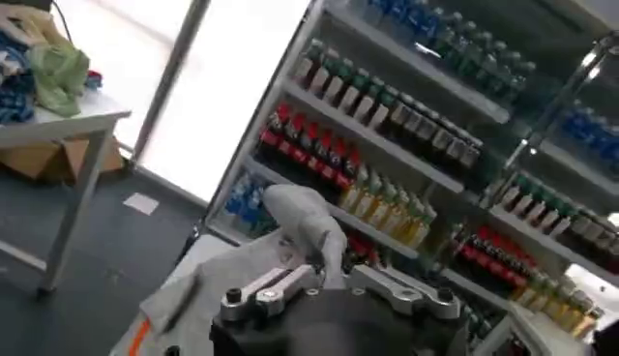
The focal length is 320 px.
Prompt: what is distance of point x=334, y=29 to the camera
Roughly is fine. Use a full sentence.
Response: Point x=334, y=29 has a depth from the camera of 5 ft.

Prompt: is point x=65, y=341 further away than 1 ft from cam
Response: Yep

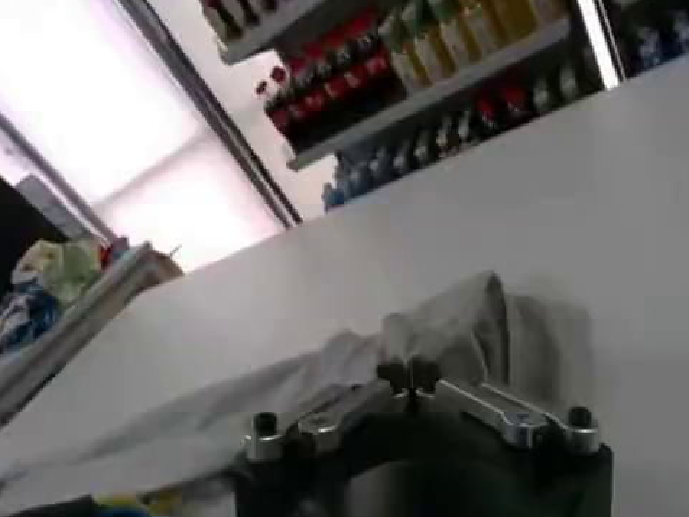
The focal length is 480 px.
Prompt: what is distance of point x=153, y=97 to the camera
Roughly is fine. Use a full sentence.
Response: Point x=153, y=97 has a depth from the camera of 8 ft.

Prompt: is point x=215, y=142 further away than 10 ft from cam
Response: Nope

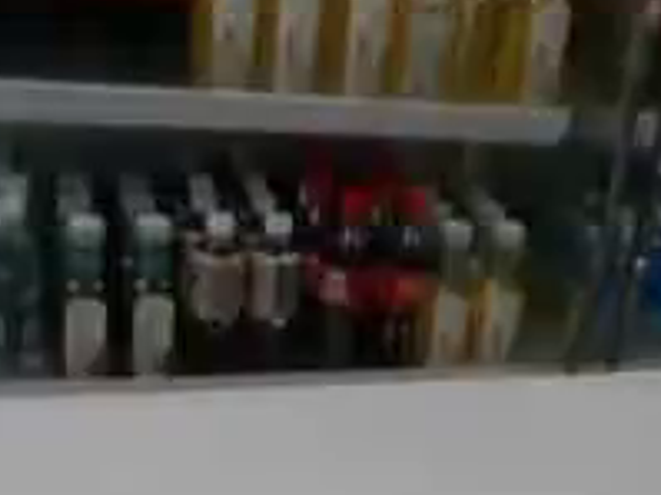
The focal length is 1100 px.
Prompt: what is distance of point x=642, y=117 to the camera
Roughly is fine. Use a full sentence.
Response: Point x=642, y=117 has a depth from the camera of 4 ft.

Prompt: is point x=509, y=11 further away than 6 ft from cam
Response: Nope

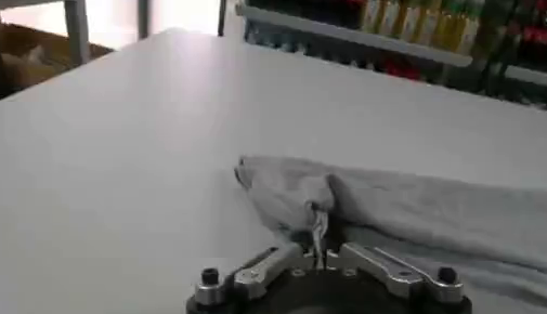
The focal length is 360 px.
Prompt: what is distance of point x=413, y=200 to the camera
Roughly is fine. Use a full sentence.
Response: Point x=413, y=200 has a depth from the camera of 1 ft.

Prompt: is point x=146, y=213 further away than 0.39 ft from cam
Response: Yep

